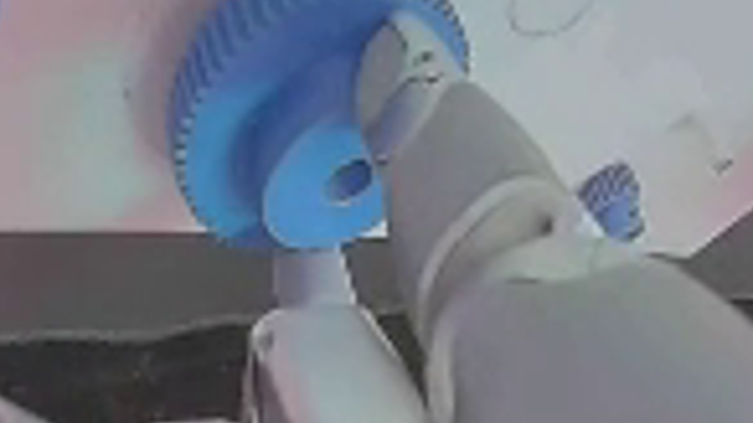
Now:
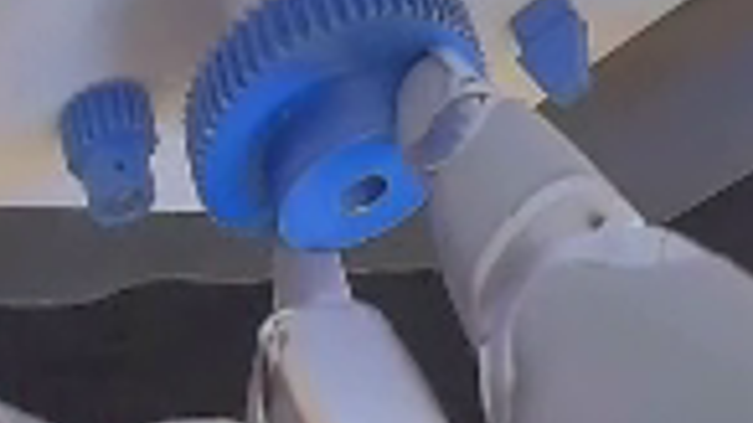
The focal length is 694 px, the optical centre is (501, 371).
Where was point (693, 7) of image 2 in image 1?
out of view
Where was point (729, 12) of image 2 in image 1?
out of view
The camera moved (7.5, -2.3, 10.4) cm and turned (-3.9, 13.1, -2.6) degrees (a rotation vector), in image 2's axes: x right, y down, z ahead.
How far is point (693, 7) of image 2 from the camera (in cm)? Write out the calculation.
Same point in image 1: out of view, so can't triangulate
Depth by eye ≈ 24.2 cm
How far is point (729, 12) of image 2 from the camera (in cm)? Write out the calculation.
Same point in image 1: out of view, so can't triangulate
Depth by eye ≈ 26.1 cm
